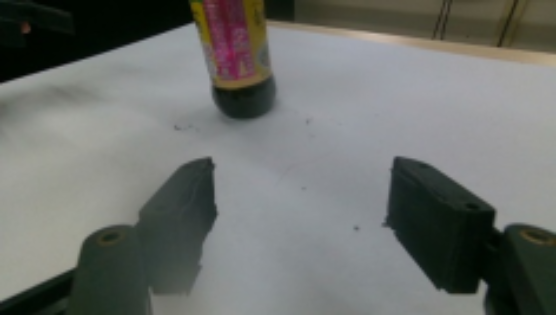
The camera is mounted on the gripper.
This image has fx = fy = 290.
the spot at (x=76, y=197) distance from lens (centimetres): 21.9
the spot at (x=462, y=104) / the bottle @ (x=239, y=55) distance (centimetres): 20.9
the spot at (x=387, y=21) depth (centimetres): 140.2
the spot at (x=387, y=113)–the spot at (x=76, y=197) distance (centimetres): 27.1
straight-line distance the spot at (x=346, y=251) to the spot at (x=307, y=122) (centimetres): 13.7
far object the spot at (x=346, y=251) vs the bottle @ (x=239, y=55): bottle @ (x=239, y=55)
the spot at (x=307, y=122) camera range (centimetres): 26.6
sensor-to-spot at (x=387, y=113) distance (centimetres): 26.4
